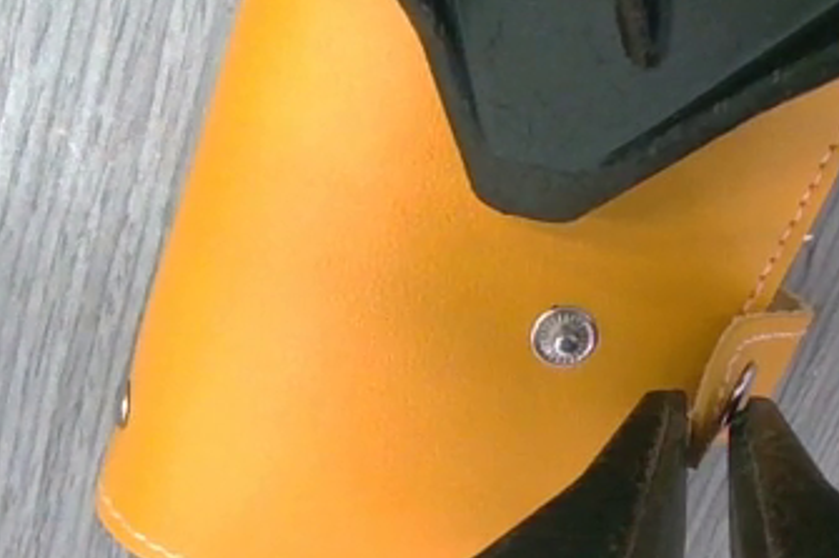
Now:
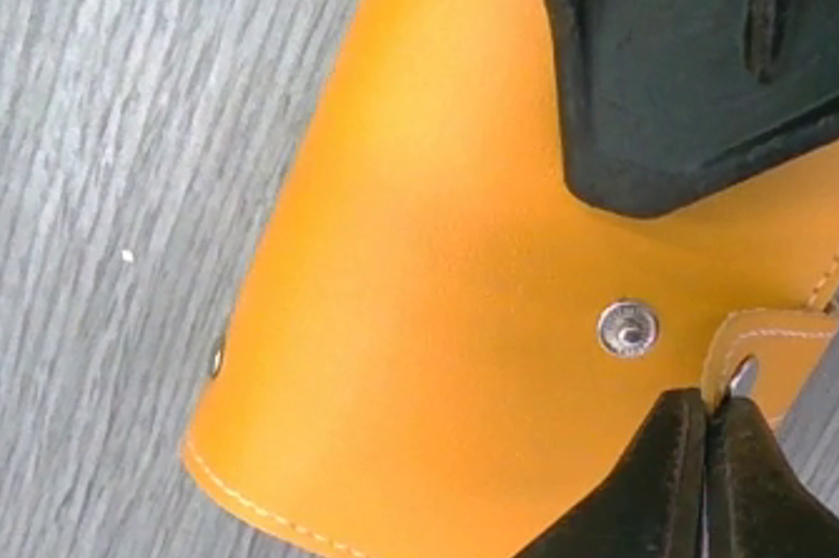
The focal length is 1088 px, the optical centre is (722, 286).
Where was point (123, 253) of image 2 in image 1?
out of view
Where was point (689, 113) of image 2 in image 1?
moved
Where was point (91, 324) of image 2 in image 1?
out of view
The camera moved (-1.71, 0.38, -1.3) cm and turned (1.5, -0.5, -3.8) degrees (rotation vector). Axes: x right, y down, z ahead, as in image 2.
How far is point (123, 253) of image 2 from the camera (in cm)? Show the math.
Same point in image 1: out of view, so can't triangulate
Estimated depth ≈ 16.2 cm
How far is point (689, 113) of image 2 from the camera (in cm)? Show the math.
Same point in image 1: it moved, so can't triangulate
Estimated depth ≈ 12.2 cm
